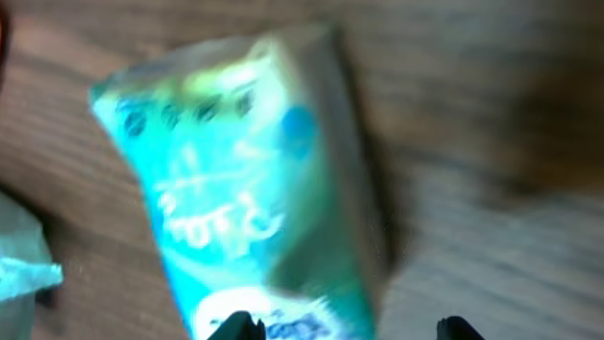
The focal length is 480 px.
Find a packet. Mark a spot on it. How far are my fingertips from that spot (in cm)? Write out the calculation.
Where the fingertips would meet: pixel (359, 339), depth ≈ 9.5 cm
Packet: pixel (225, 119), depth ≈ 9.2 cm
Forward = object depth − fingertip depth = 9.2 − 9.5 = -0.3 cm
Right of the fingertips ≈ -2.6 cm
Down from the fingertips ≈ -4.3 cm
Straight-line distance = √(forward² + right² + down²) = √((-0.3)² + (-2.6)² + (-4.3)²) = 5.0 cm
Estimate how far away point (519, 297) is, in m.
0.117
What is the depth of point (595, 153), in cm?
9.8
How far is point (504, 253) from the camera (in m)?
0.114
